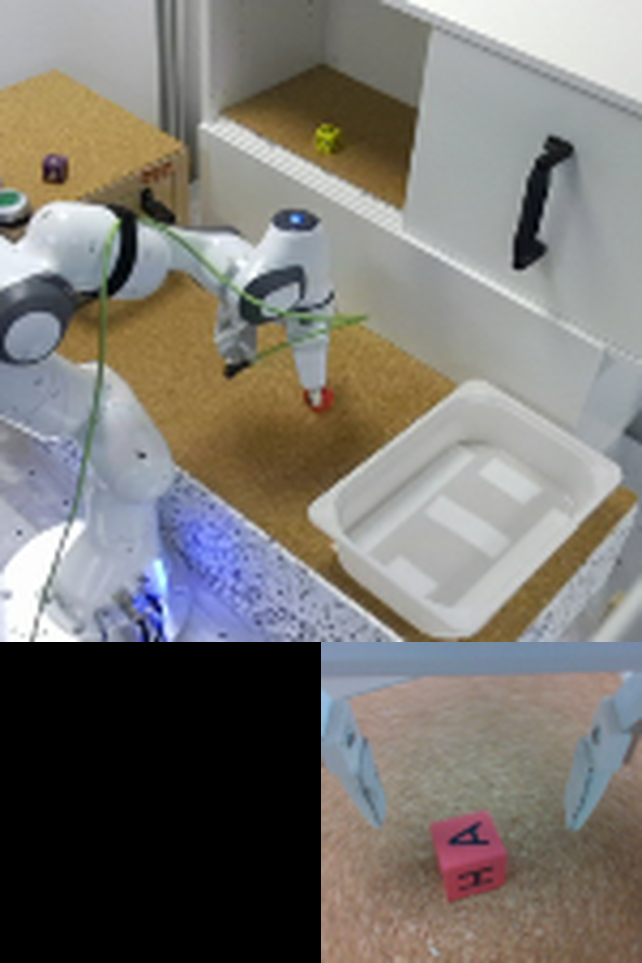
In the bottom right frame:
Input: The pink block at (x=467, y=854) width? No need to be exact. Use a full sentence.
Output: To grasp the pink block at (x=467, y=854), the gripper must open about 3 cm.
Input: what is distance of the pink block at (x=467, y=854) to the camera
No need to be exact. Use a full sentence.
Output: The distance from the camera to the pink block at (x=467, y=854) is 20 cm.
